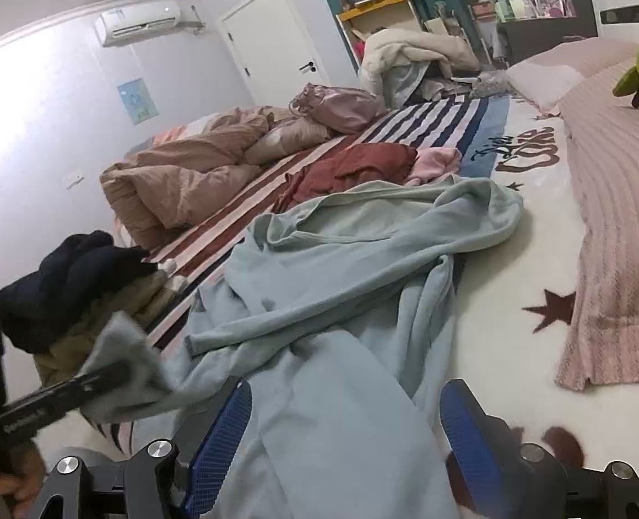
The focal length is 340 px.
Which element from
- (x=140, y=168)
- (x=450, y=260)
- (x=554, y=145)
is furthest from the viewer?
(x=140, y=168)

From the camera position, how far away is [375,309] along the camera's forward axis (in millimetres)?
276

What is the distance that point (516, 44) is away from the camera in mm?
1018

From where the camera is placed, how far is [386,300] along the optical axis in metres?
0.28

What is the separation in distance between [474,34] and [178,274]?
9.273ft

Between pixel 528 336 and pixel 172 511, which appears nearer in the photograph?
pixel 172 511

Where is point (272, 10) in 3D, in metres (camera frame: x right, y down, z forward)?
(-0.519, -2.574, 2.770)

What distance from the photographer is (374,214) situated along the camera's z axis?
429 millimetres

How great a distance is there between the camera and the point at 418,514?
0.12 metres

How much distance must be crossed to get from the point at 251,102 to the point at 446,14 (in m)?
2.32

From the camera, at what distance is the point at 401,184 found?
0.46 meters

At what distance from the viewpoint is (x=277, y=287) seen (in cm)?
39.1

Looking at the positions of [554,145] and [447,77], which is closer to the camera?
[554,145]

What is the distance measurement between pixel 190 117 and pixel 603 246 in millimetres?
3371

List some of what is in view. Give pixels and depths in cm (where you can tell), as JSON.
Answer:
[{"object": "rumpled brown duvet", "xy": [185, 169], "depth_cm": 91.1}, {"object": "pale blue garment", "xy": [345, 274]}, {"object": "dark red garment", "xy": [356, 167], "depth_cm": 47.8}]

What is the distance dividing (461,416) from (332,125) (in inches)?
46.30

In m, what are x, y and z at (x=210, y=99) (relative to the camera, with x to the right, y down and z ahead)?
(-1.125, -1.659, 3.092)

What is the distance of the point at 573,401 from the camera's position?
0.14m
